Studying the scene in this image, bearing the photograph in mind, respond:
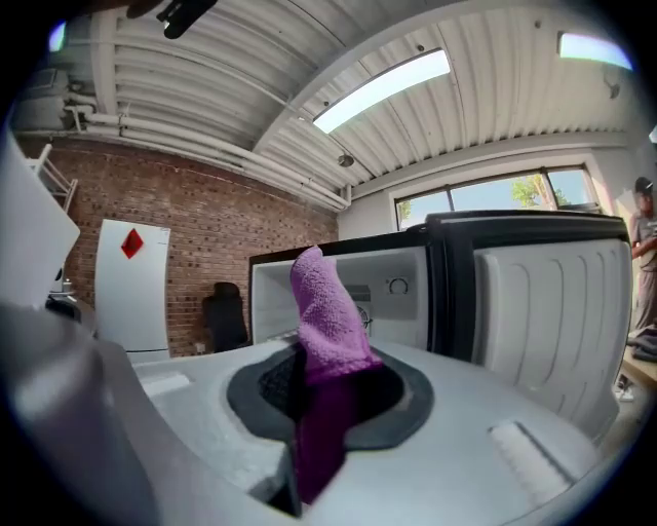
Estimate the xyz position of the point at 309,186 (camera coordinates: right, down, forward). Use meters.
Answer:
(-0.301, -1.017, 1.975)

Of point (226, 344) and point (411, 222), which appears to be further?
point (411, 222)

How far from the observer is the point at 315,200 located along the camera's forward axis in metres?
2.365

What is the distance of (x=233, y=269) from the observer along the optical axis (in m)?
1.540

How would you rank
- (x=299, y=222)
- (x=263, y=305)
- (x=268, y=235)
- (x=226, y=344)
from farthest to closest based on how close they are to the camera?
(x=299, y=222) → (x=268, y=235) → (x=226, y=344) → (x=263, y=305)

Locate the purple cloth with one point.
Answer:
(326, 339)

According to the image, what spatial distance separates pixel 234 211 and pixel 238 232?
10.16 inches

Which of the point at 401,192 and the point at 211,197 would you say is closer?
the point at 211,197

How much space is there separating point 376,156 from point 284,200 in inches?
55.57

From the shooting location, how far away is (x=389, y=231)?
7.377 ft

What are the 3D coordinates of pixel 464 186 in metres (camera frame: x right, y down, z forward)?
(1.940, -1.086, 1.704)

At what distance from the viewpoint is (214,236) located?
4.565ft

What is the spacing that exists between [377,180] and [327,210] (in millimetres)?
1001

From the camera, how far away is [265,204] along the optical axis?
185.2 centimetres

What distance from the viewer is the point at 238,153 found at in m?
1.233

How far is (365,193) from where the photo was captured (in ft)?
7.958

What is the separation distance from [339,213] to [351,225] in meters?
0.397

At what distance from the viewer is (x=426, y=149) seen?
153.2 cm
